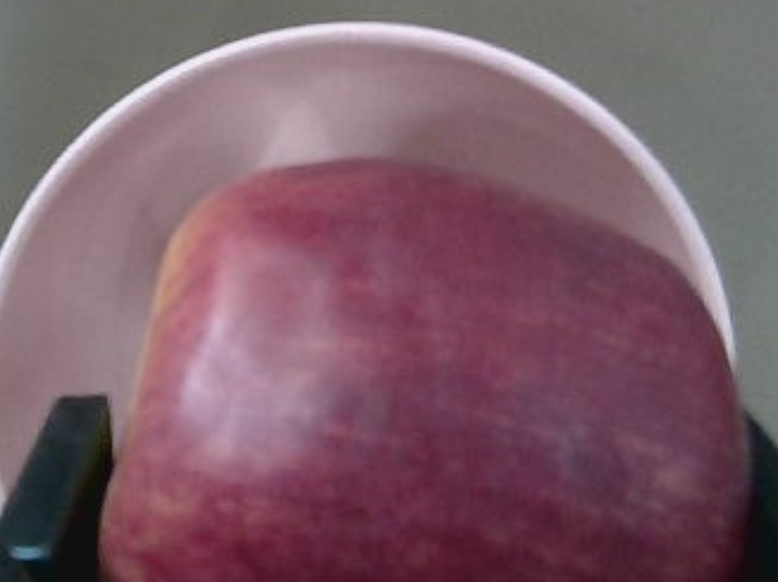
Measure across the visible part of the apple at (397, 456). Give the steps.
Real size ≈ 6.9 cm
Endpoints: (118, 456), (745, 456)
Size in the image = 745 - 118 = 627 px
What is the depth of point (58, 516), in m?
0.119
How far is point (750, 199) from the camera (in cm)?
22.7
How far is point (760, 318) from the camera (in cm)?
23.3
